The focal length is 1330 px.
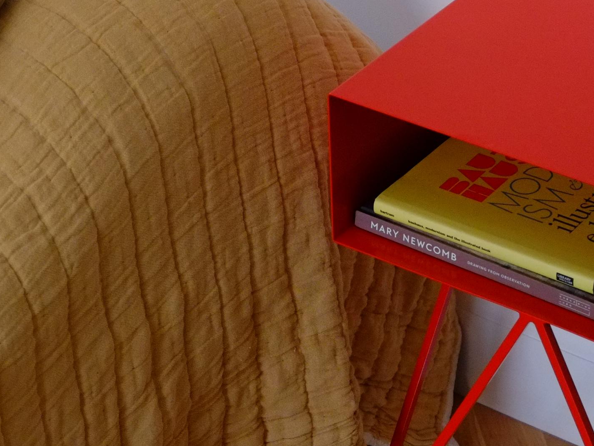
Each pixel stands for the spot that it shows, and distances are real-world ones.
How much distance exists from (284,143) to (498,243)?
0.25m

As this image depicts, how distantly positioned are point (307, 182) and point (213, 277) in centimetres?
13

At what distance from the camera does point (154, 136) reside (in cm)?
116

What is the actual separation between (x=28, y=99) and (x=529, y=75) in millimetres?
424

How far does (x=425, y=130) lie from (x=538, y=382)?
17.3 inches

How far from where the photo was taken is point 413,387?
1.38 metres

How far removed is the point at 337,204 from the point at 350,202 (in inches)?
1.0

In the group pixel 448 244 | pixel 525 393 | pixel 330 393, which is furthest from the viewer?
pixel 525 393

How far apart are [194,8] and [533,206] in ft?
1.16

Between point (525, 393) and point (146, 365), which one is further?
point (525, 393)

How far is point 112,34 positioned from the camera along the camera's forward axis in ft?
3.84

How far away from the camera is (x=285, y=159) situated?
127 centimetres

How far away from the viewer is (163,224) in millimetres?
1181

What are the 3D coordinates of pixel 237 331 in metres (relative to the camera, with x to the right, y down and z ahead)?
(-0.06, 0.10, 1.28)

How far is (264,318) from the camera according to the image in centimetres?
130

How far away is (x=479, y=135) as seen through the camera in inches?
40.9

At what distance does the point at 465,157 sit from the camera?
124 centimetres

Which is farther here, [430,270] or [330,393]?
[330,393]

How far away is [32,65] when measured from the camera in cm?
115

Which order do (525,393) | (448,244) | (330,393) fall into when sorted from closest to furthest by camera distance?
1. (448,244)
2. (330,393)
3. (525,393)

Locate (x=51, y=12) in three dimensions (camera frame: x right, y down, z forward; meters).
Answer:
(-0.22, -0.19, 1.18)

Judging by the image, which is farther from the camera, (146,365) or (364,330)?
(364,330)

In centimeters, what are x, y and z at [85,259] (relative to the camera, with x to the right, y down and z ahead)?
(-18, 3, 110)
